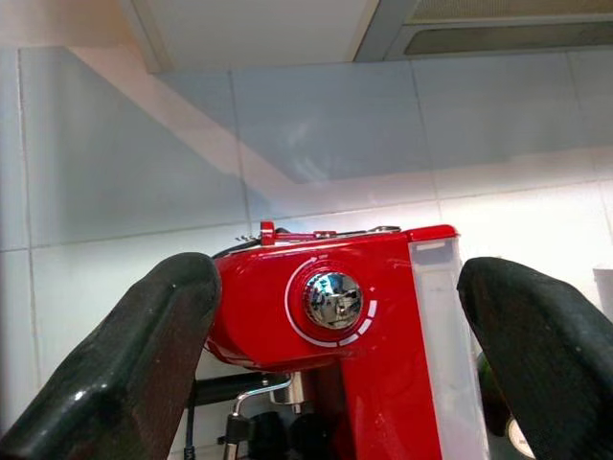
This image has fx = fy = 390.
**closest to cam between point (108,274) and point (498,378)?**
point (498,378)

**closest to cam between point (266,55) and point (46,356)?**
point (46,356)

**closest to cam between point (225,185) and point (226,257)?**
point (226,257)

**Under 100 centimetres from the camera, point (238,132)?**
yes

